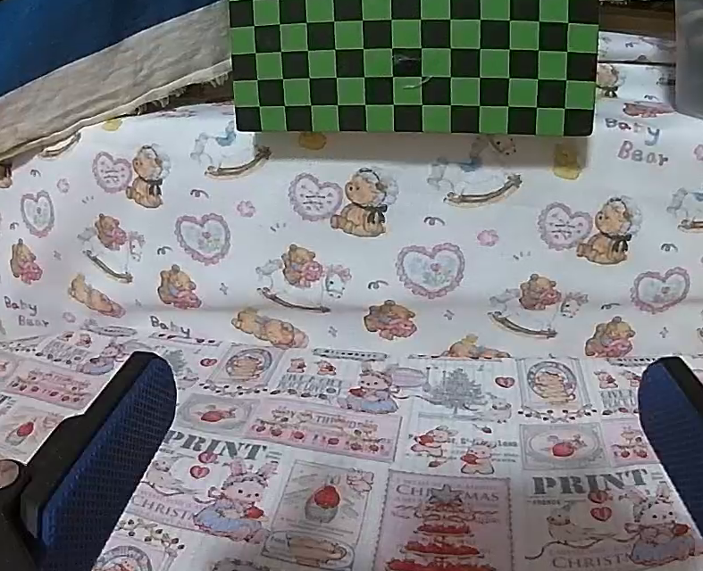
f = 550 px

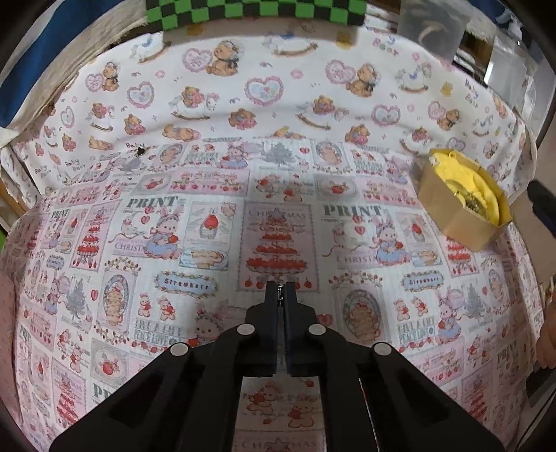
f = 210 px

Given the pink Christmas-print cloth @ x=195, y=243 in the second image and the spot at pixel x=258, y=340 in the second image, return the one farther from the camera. the pink Christmas-print cloth @ x=195, y=243 in the second image
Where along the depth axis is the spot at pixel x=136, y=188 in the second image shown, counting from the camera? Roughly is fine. 176 mm
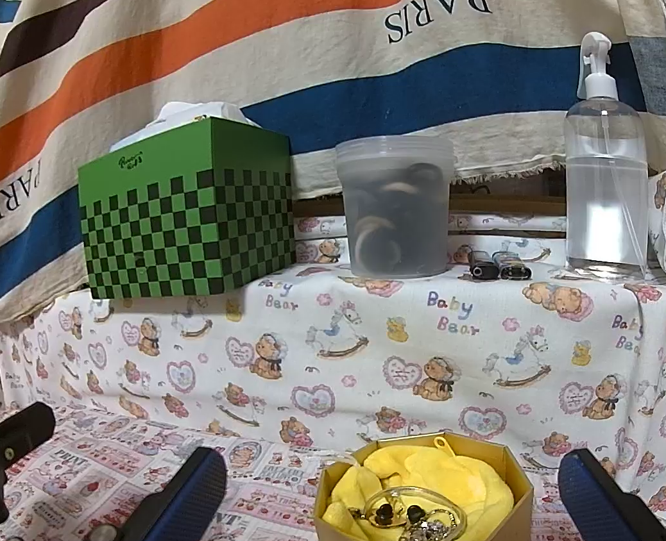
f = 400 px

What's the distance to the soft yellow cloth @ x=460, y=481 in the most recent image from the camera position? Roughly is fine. 210 mm
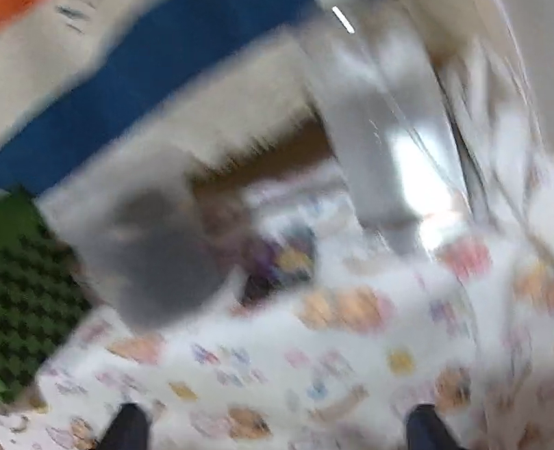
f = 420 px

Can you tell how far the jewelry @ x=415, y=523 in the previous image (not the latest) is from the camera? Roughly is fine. 187 mm
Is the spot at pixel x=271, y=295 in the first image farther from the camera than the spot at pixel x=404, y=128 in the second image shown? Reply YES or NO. YES
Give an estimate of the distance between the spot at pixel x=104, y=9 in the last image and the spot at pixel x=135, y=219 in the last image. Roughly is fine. 148 mm
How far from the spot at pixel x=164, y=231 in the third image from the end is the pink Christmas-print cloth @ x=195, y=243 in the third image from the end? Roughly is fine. 30 mm
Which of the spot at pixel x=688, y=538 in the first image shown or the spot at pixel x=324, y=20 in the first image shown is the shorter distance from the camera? the spot at pixel x=688, y=538 in the first image shown
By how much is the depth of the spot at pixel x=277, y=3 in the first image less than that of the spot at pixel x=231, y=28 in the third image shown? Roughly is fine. 129 mm
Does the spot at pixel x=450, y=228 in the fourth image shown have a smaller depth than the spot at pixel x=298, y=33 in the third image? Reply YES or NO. YES
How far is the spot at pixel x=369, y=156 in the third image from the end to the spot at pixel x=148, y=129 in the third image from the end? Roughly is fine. 259 mm
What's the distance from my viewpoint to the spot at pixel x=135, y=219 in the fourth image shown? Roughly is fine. 234 mm
